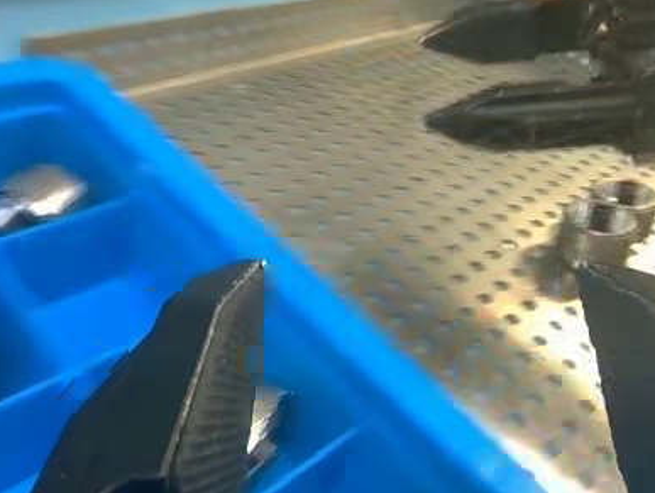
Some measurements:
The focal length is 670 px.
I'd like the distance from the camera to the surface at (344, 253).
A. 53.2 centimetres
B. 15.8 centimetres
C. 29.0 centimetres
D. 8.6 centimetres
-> C
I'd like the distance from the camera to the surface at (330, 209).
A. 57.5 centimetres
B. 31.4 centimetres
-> B
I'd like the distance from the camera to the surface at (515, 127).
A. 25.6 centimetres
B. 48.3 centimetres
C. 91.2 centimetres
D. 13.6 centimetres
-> A
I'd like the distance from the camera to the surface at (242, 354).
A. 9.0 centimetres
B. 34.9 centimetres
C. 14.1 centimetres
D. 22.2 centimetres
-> A
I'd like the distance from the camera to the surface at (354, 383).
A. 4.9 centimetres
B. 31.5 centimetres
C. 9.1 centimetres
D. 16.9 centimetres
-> D
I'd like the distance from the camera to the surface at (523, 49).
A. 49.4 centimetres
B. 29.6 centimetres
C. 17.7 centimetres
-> B
